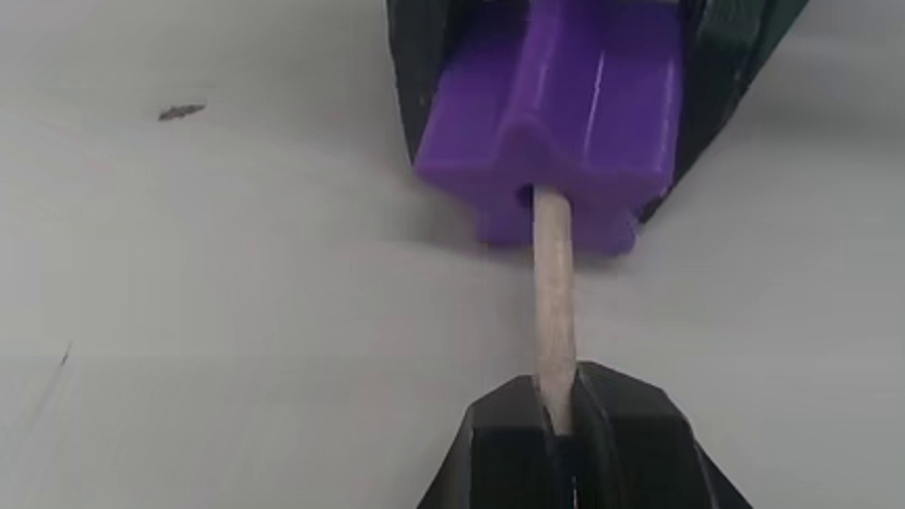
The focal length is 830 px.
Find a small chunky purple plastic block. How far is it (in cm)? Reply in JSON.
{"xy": [560, 86], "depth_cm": 10.8}
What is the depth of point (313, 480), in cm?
11.1
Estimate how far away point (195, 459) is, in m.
0.114
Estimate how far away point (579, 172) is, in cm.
10.9
